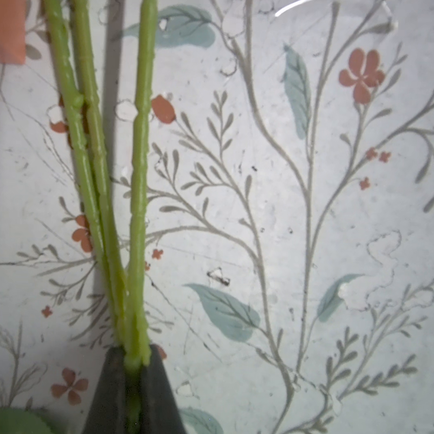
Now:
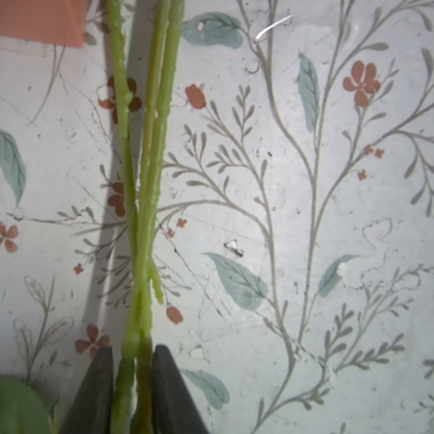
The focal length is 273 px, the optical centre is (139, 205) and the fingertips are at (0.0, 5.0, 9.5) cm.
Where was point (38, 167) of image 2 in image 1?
out of view
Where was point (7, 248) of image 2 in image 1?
out of view
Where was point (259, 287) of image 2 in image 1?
[250, 317]
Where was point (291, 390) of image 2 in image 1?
[290, 420]
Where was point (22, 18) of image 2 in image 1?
out of view
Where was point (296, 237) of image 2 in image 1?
[289, 259]
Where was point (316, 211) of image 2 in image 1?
[311, 229]
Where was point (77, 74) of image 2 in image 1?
[22, 95]
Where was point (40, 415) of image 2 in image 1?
out of view
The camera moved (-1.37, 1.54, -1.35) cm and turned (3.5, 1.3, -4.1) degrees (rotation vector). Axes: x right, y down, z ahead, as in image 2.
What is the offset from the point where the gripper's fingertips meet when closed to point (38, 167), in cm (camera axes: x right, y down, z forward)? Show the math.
In image 1: out of view, so can't triangulate
Depth ≈ 10.3 cm
Right of the camera = (x - centre x) × depth / focal length = (38 - 139) × 10.3 / 273 = -3.8 cm
Down from the camera = (y - centre y) × depth / focal length = (167 - 205) × 10.3 / 273 = -1.4 cm
Offset = (right, down, depth) - fingertips = (-3.8, -1.4, 10.3) - (0.0, 5.0, 9.5) = (-3.8, -6.4, 0.8) cm
Between the fingers? no
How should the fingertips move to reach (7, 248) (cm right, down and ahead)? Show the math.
In image 1: out of view, so can't triangulate
Depth ≈ 10.6 cm
Right of the camera ≈ -5.1 cm
Down from the camera ≈ 1.5 cm
Offset = (right, down, depth) - fingertips = (-5.1, 1.5, 10.6) - (0.0, 5.0, 9.5) = (-5.1, -3.5, 1.1) cm
Between the fingers? no
